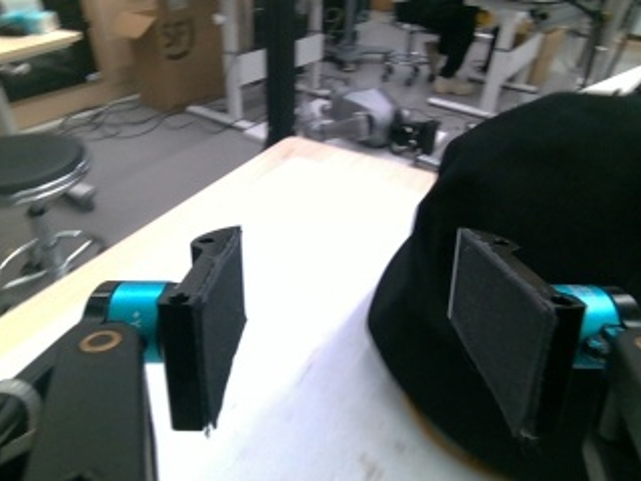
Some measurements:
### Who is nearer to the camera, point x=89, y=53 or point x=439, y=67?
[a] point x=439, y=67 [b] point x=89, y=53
b

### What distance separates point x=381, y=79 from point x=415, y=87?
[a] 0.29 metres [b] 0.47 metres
a

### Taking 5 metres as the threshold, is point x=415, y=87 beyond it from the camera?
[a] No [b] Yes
a

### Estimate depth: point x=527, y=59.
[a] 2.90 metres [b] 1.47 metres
a

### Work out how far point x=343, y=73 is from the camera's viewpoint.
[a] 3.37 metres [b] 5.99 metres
a

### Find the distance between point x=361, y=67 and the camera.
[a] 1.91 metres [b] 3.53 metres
b

